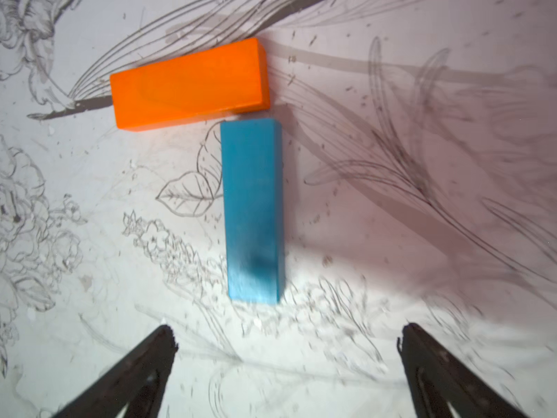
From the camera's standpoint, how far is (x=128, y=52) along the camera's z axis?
0.482 ft

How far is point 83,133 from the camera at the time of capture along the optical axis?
6.46 inches

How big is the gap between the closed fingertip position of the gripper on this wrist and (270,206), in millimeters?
56

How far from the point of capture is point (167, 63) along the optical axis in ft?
0.409

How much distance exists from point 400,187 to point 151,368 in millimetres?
125

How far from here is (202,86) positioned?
121mm

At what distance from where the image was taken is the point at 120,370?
0.074 meters

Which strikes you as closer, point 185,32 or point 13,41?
point 185,32

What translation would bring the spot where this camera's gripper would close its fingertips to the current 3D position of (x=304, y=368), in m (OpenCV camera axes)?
(0.011, 0.040, 0.046)

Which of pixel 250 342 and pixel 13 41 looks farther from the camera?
pixel 13 41

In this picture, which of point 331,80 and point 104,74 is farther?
point 104,74

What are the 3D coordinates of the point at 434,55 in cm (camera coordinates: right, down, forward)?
(7.2, -6.6, 10.3)

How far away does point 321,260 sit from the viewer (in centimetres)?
13.0

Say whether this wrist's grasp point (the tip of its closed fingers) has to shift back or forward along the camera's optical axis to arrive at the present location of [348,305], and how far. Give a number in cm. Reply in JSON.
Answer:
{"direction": "forward", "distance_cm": 3.3}

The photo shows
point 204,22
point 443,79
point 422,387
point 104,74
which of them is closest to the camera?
point 422,387

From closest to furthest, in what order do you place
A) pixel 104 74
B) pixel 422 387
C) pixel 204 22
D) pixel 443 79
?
pixel 422 387, pixel 443 79, pixel 204 22, pixel 104 74

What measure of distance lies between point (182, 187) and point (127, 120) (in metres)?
0.044

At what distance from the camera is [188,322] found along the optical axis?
161mm

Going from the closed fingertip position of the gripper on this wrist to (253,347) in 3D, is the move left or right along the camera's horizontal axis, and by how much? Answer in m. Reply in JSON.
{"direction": "left", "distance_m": 0.020}

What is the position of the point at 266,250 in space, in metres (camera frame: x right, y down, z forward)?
(-0.006, 0.020, 0.122)

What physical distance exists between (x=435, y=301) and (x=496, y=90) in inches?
3.76

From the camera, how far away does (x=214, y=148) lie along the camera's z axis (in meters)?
0.140

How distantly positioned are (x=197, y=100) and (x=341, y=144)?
0.077m

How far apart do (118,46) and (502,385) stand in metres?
0.276

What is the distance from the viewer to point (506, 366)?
11.2cm

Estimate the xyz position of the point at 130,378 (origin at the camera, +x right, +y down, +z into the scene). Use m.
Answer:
(-0.045, 0.048, 0.074)

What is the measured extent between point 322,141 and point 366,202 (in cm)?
3.7
